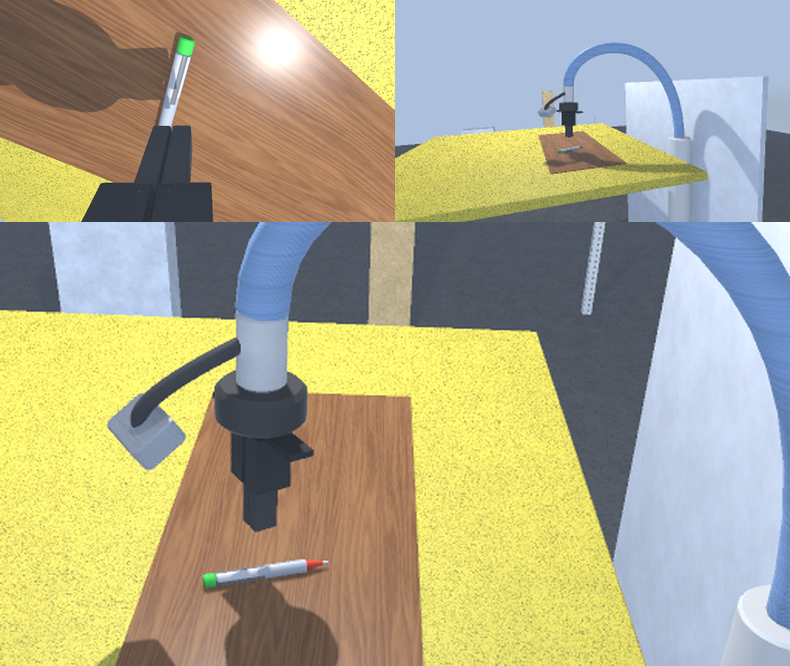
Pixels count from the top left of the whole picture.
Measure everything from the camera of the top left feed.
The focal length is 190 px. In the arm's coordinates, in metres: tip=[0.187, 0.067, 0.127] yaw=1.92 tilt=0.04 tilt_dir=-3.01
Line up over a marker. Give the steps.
Marker: at (176, 79)
Where the gripper would land: (180, 99)
Gap right in the picture ≈ 0.000 m
Gap up in the picture ≈ 0.023 m
Picture right, in the arm's axes = (cos(yaw), sin(yaw)) = (cos(1.92), sin(1.92)) = (-0.342, 0.940)
Picture up, in the arm's axes = (-sin(yaw), cos(yaw)) = (-0.940, -0.342)
Move = gap right · picture right + gap up · picture up = 0.000 · (-0.342, 0.940) + 0.023 · (-0.940, -0.342) = (-0.022, -0.008) m
New position = tip + move = (0.187, 0.067) + (-0.022, -0.008) = (0.165, 0.059) m
Distance to move = √((-0.022)² + (-0.008)²) = 0.023 m
Lined up already (within 0.02 m)? 0.023 ≥ 0.02, so no
